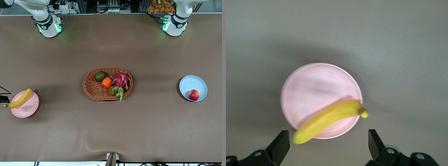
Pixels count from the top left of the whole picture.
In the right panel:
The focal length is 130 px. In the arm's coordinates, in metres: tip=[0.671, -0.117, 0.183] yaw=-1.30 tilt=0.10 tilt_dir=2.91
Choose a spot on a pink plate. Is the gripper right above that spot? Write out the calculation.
Pink plate: at (312, 89)
Where the gripper would land: (336, 93)
Gap right in the picture: about -0.057 m
Gap up in the picture: about 0.011 m
Picture right, in the arm's axes = (cos(yaw), sin(yaw)) = (cos(-1.30), sin(-1.30)) = (0.267, -0.964)
Picture up, in the arm's axes = (-sin(yaw), cos(yaw)) = (0.964, 0.267)
Move = gap right * picture right + gap up * picture up = -0.057 * (0.267, -0.964) + 0.011 * (0.964, 0.267) = (-0.005, 0.058) m
Target = tip + move = (0.671, -0.117) + (-0.005, 0.058) = (0.666, -0.059) m
Distance to move = sqrt((-0.005)^2 + 0.058^2) = 0.058 m
Lined up (within 0.02 m)? 0.058 >= 0.02, so no
